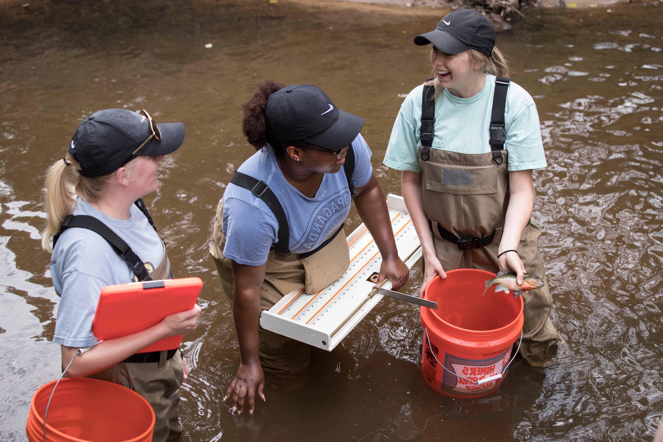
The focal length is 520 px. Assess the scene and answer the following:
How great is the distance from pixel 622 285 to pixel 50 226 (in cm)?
376

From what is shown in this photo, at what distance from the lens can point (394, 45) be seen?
847 centimetres

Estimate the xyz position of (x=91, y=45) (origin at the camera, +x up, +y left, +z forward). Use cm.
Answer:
(303, 413, 891)

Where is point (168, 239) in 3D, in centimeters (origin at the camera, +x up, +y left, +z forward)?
(-16, 142, 450)

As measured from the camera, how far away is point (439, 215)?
110 inches

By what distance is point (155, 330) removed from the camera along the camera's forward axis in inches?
77.7

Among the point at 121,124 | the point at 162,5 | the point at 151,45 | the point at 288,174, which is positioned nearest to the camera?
the point at 121,124

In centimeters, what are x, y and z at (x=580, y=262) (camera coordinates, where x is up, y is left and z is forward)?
(-33, -197, 409)

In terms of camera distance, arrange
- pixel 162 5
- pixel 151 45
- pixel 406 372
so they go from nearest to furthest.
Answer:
pixel 406 372 < pixel 151 45 < pixel 162 5

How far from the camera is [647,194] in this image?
187 inches

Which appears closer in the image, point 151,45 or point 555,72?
point 555,72

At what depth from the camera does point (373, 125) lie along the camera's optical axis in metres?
6.14

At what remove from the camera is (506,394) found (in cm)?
308

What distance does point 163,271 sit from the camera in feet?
7.39

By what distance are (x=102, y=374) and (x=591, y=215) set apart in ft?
13.5

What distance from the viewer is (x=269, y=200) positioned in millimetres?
2326

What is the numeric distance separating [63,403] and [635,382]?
3.07 meters

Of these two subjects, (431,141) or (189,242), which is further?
(189,242)

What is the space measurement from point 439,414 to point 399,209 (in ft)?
4.46

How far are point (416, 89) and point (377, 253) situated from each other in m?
1.03

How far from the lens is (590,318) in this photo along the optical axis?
3566mm

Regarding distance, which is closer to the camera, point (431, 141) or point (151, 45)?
point (431, 141)

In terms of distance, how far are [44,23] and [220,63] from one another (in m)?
4.68
